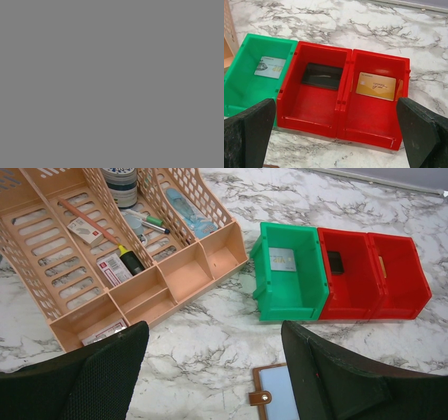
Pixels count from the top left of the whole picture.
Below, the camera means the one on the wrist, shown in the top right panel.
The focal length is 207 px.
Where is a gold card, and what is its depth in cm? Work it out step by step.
Location: (376, 86)
Edges: (374, 97), (378, 75)
Size in the image = √((378 - 374)² + (97 - 75)²) = 22 px
Physical size ≈ 5.3 cm
Depth = focal length × physical size / size in the image = 207 × 5.3 / 22 = 49.9 cm
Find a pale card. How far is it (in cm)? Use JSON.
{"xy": [270, 66], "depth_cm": 50.3}
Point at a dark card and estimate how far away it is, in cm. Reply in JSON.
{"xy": [321, 75], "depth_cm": 48.7}
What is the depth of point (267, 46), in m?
0.476
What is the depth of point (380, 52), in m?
0.530
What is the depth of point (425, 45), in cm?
54.0
